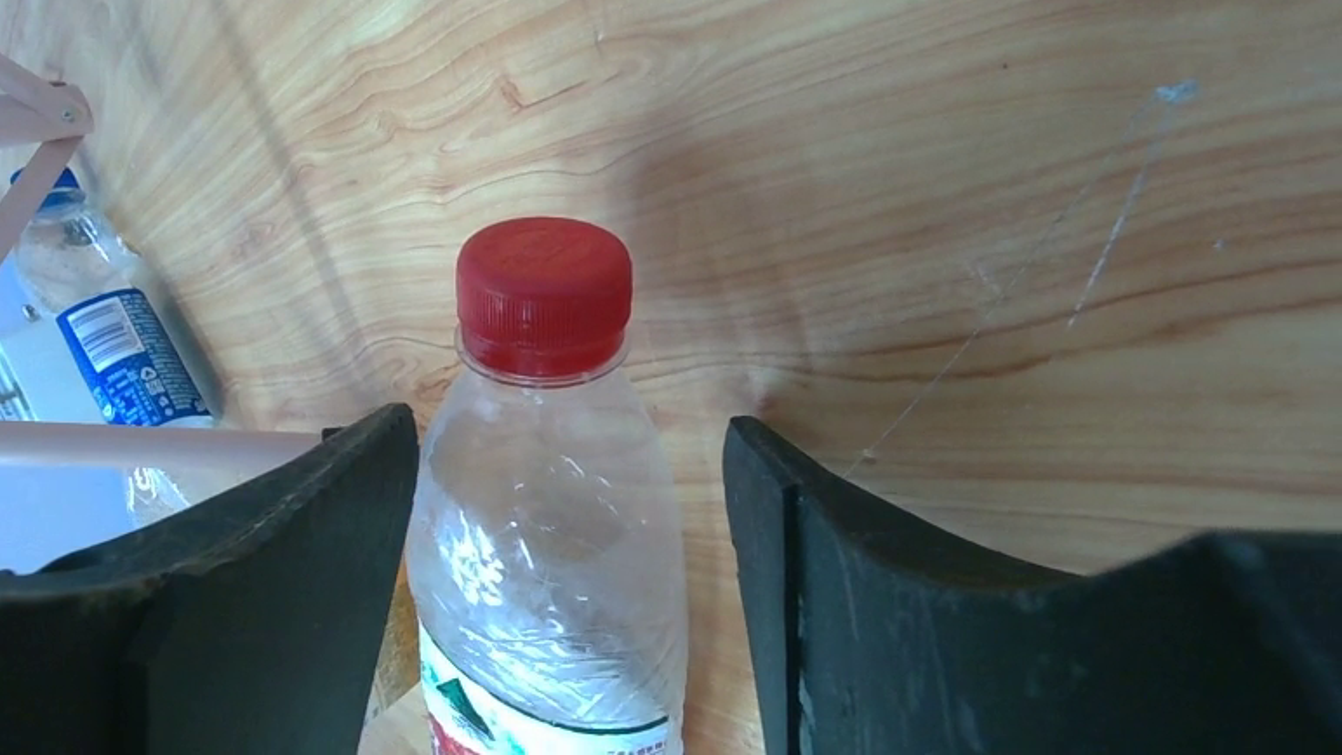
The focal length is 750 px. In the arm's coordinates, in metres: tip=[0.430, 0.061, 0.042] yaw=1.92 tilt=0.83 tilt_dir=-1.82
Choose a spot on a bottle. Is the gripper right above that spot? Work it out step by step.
Bottle: pixel (546, 521)
Where the gripper would land: (567, 423)
Gap right in the image ≈ 0.009 m (measured parallel to the ground, though from here the point appears left of the landing spot)
Gap up in the image ≈ -0.011 m
Image right, in the arm's axes = (cos(yaw), sin(yaw)) = (cos(1.92), sin(1.92)) = (-0.342, 0.940)
Image up, in the arm's axes = (-sin(yaw), cos(yaw)) = (-0.940, -0.342)
Move = gap right × image right + gap up × image up = 0.009 × (-0.342, 0.940) + (-0.011) × (-0.940, -0.342) = (0.007, 0.012) m
New position = tip + move = (0.430, 0.061) + (0.007, 0.012) = (0.437, 0.073) m
Distance to move = √(0.007² + 0.012²) = 0.014 m
Lined up (within 0.02 m)? 0.014 < 0.02, so yes
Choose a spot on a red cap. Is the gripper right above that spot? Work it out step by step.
Red cap: pixel (541, 267)
Where the gripper would land: (567, 423)
Gap right in the image ≈ 0.005 m (measured parallel to the ground, though from here the point appears left of the landing spot)
Gap up in the image ≈ 0.037 m
Image right, in the arm's axes = (cos(yaw), sin(yaw)) = (cos(1.92), sin(1.92)) = (-0.342, 0.940)
Image up, in the arm's axes = (-sin(yaw), cos(yaw)) = (-0.940, -0.342)
Move = gap right × image right + gap up × image up = 0.005 × (-0.342, 0.940) + 0.037 × (-0.940, -0.342) = (-0.036, -0.008) m
New position = tip + move = (0.430, 0.061) + (-0.036, -0.008) = (0.394, 0.053) m
Distance to move = √((-0.036)² + (-0.008)²) = 0.037 m
Lined up (within 0.02 m)? 0.037 ≥ 0.02, so no
